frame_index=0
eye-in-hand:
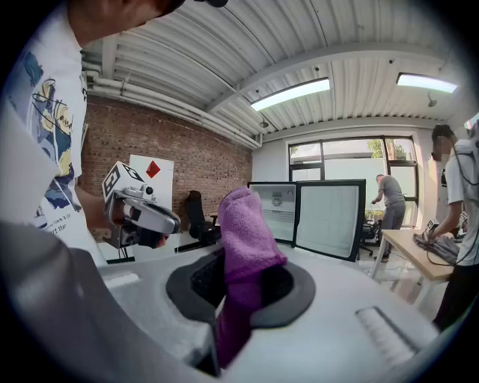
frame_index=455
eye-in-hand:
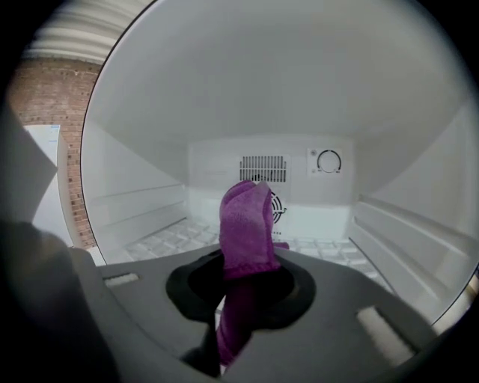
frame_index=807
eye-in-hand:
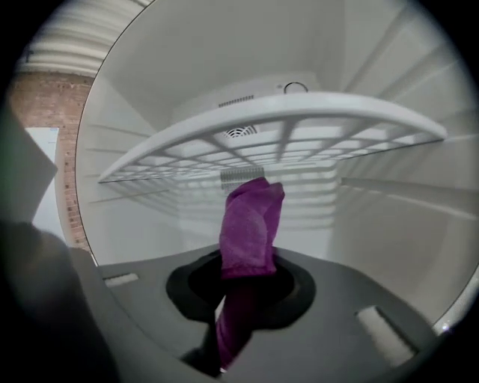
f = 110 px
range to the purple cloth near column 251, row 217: 0.1 metres
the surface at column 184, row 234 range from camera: 0.3 metres
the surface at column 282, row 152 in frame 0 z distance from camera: 2.9 metres
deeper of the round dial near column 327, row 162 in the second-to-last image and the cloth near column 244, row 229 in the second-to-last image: the round dial
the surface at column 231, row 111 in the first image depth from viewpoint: 2.1 metres
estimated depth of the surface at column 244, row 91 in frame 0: 1.3 metres
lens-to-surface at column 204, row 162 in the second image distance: 0.2 metres
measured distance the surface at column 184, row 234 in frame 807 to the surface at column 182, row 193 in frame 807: 0.1 metres
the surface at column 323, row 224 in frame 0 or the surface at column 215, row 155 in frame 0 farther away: the surface at column 215, row 155 in frame 0
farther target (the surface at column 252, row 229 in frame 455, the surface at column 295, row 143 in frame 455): the surface at column 295, row 143 in frame 455
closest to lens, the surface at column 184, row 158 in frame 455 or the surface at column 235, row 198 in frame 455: the surface at column 235, row 198 in frame 455
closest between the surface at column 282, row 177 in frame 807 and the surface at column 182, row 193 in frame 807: the surface at column 282, row 177 in frame 807
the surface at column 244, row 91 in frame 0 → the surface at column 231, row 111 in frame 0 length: 0.8 metres
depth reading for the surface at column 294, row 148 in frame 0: 2.9 metres
